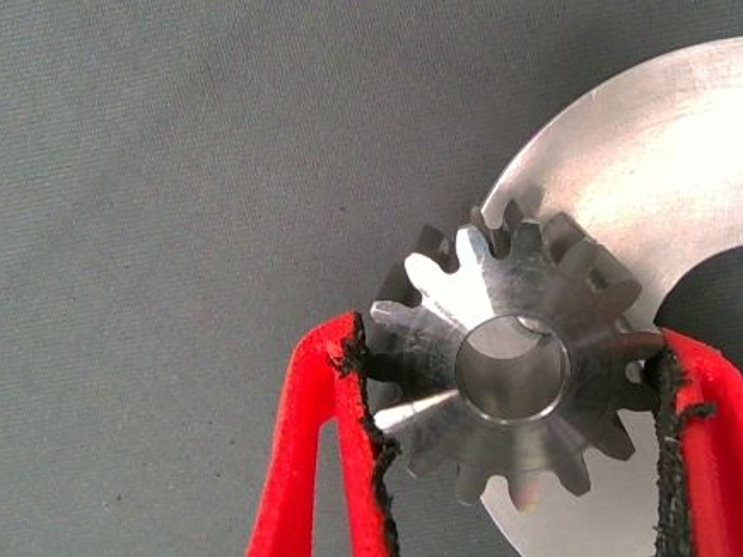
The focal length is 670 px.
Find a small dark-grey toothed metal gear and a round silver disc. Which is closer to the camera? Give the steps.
Small dark-grey toothed metal gear: pixel (511, 356), depth ≈ 9.4 cm
Round silver disc: pixel (725, 146), depth ≈ 13.5 cm
Depths: 9.4 < 13.5
Closer to the camera: small dark-grey toothed metal gear
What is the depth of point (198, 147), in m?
0.149
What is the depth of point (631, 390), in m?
0.091
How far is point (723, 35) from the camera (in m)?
0.140
